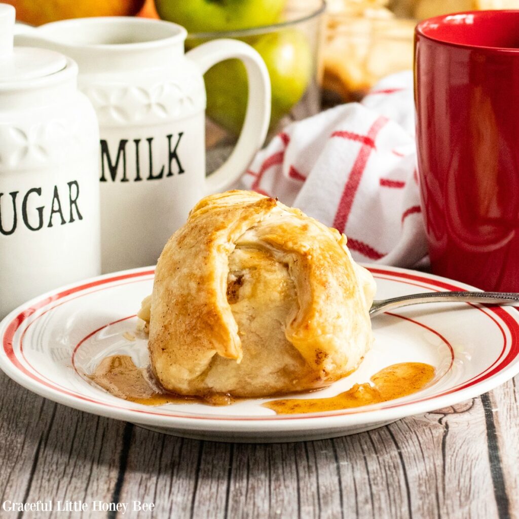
- point [309, 6] z distance from camera: 833 mm
- lens-to-pitcher handle at [253, 106] distance: 679 mm
- the white ceramic canister at [153, 125]–the white towel with red stripe at [353, 173] distance: 125 mm
- the apple dumpling depth value: 507 mm
- the white towel with red stripe depth value: 693 mm
- depth of the white ceramic canister at [153, 125]: 619 mm
- point [107, 35] depth from viewpoint: 650 mm
- closer: point [197, 174] or the green apple at [281, 72]: Point [197, 174]
